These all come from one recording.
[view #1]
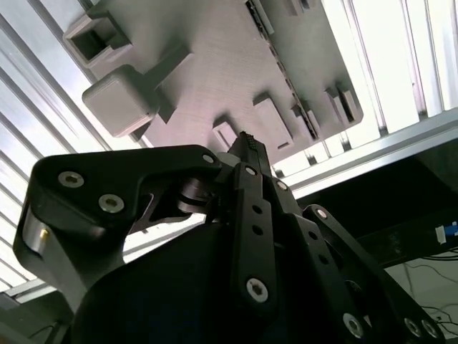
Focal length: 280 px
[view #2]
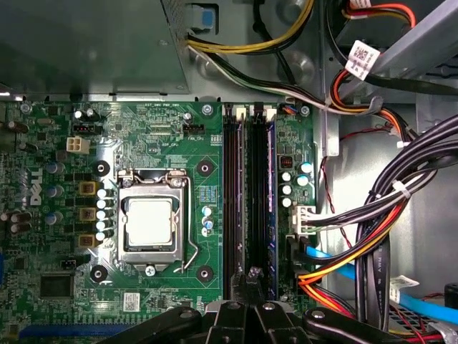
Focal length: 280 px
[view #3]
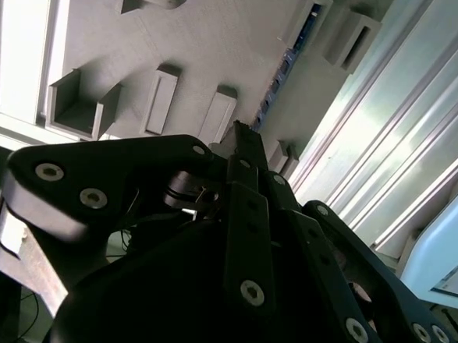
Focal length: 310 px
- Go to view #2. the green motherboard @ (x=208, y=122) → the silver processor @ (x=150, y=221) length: 8.3 cm
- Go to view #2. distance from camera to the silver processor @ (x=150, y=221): 19.8 cm
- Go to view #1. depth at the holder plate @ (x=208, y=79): 26.9 cm
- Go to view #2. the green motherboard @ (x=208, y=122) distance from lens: 21.0 cm
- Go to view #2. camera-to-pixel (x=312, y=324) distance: 9.9 cm
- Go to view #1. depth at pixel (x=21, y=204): 36.9 cm
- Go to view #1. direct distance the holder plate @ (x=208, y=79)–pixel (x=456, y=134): 26.4 cm
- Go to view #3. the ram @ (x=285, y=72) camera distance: 21.4 cm
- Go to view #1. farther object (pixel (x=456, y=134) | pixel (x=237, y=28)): pixel (x=456, y=134)
